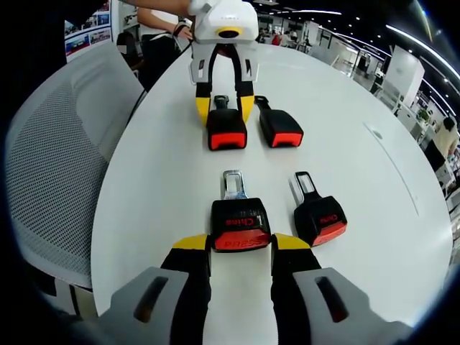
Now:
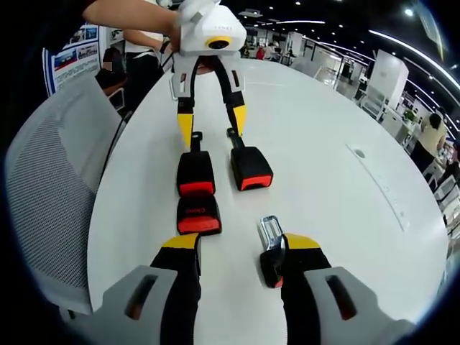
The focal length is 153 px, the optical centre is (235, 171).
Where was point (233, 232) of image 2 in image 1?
[266, 186]
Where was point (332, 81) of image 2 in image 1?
[348, 73]
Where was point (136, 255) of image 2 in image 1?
[153, 211]
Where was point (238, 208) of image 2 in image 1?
[270, 163]
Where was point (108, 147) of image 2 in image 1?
[128, 113]
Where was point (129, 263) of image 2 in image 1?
[143, 220]
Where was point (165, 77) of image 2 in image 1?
[183, 56]
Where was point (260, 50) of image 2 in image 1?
[276, 38]
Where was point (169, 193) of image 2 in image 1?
[196, 147]
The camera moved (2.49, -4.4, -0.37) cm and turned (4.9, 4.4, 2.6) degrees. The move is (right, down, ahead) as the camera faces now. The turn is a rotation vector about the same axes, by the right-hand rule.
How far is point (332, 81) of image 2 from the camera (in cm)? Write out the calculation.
Match in image 1: (348, 73)
Lens distortion: too large to triangulate
Depth ~ 343.5 cm
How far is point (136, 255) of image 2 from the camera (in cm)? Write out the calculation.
Match in image 1: (153, 211)
Lens distortion: too large to triangulate
Depth ~ 13.7 cm
